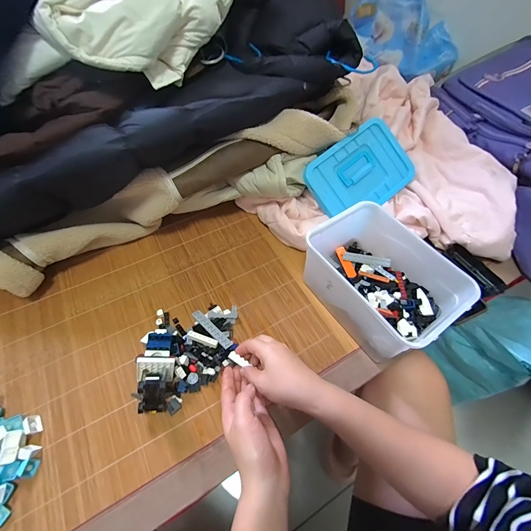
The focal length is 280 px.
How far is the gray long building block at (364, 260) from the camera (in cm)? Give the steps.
Edge pixels: (342, 255), (390, 264)
Actual span ≈ 8.7 cm
Span in pixels = √((390 − 342)² + (264 − 255)²) = 49 px
Distance = focal length × actual span ÷ span in pixels = 280 × 8.7 ÷ 49 = 49.7 cm
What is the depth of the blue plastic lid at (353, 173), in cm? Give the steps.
Edge pixels: (318, 204), (399, 143)
Actual span ≈ 20.3 cm
Span in pixels = √((399 − 318)² + (204 − 143)²) = 101 px
Distance = focal length × actual span ÷ span in pixels = 280 × 20.3 ÷ 101 = 56.3 cm
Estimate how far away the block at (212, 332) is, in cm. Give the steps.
Edge pixels: (194, 312), (230, 347)
Actual span ≈ 8.0 cm
Span in pixels = √((230 − 194)² + (347 − 312)²) = 50 px
Distance = focal length × actual span ÷ span in pixels = 280 × 8.0 ÷ 50 = 44.8 cm
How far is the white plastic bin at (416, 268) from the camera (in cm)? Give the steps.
Edge pixels: (328, 219), (437, 339)
Actual span ≈ 26.1 cm
Span in pixels = √((437 − 328)² + (339 − 219)²) = 162 px
Distance = focal length × actual span ÷ span in pixels = 280 × 26.1 ÷ 162 = 45.1 cm
